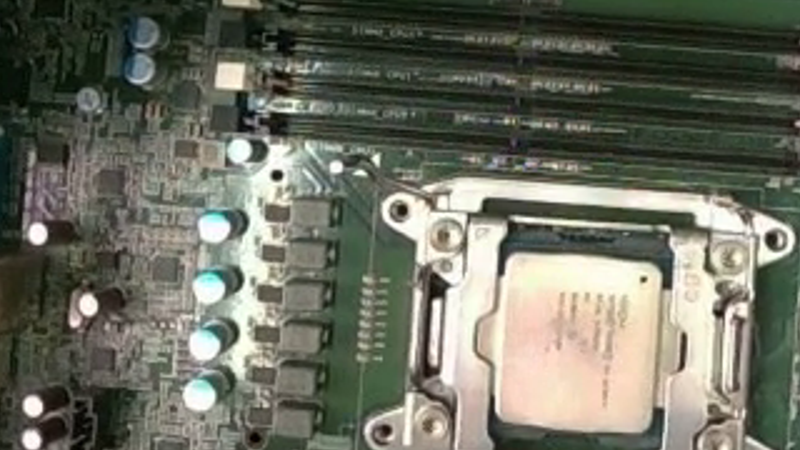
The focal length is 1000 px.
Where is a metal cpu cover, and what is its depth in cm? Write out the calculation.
Location: (611, 331)
Opposite edges: (413, 325), (749, 349)
Apparent size = √((749 − 413)² + (349 − 325)²) = 337 px
Actual size ≈ 8.2 cm
Distance = focal length × actual size ÷ apparent size = 1000 × 8.2 ÷ 337 = 24.3 cm
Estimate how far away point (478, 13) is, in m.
0.252
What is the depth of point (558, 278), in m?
0.241
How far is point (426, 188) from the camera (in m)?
0.250
